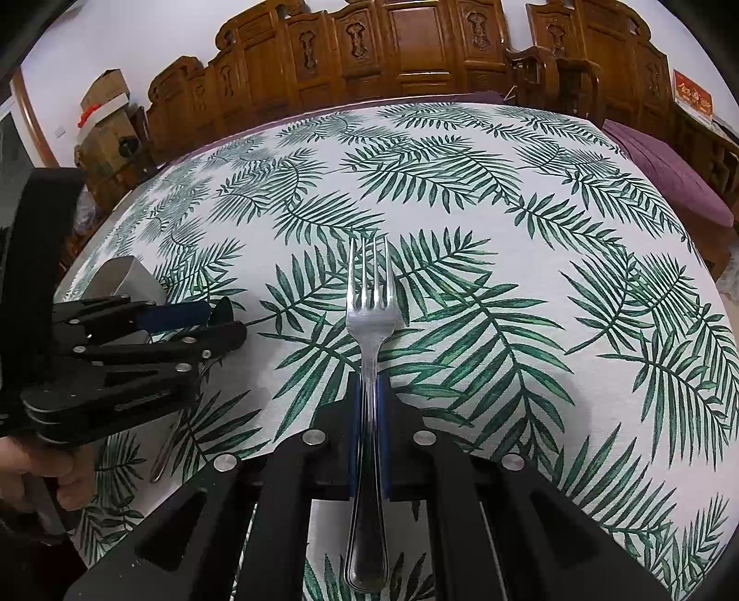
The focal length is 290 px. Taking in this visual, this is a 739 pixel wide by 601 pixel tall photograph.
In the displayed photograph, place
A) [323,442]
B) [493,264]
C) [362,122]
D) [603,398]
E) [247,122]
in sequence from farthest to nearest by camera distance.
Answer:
[247,122]
[362,122]
[493,264]
[603,398]
[323,442]

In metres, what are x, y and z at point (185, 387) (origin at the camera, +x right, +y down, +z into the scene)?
(-0.078, 0.032, 0.101)

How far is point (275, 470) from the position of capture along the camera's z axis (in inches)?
2.49

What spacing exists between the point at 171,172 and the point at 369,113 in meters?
0.593

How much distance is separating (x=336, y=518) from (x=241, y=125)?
1.578m

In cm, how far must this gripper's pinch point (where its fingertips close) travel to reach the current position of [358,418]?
4.0

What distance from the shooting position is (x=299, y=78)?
0.908m

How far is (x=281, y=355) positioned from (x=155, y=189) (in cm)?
72.5

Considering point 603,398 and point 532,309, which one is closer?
point 603,398

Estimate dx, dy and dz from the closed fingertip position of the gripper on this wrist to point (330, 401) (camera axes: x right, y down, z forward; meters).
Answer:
(-0.021, 0.010, 0.014)

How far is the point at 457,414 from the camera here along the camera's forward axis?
4.92 inches

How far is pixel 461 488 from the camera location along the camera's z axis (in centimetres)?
5.7

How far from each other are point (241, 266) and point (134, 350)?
14.1 centimetres

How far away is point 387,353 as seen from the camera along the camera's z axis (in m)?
0.152

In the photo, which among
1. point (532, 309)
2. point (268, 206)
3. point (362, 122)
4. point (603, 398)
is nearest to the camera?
point (603, 398)

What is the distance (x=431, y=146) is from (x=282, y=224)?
0.199 meters

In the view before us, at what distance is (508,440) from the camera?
11.1 cm

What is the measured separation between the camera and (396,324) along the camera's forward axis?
5.96 inches

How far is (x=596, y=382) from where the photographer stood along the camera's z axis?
0.113 metres

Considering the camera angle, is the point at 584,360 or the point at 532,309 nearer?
the point at 584,360

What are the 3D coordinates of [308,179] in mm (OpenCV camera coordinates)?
(-69, -153, 298)

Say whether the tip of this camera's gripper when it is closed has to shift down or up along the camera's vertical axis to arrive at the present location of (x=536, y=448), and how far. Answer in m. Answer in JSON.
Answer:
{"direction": "down", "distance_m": 0.027}

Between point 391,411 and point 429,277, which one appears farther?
point 429,277

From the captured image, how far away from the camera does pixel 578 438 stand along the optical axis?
0.330 ft

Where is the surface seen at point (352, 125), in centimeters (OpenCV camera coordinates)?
(-2.5, -30.7, 39.6)

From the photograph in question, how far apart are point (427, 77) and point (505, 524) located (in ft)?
4.002

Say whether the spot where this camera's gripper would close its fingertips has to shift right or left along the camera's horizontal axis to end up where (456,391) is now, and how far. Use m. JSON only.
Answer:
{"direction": "right", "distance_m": 0.042}
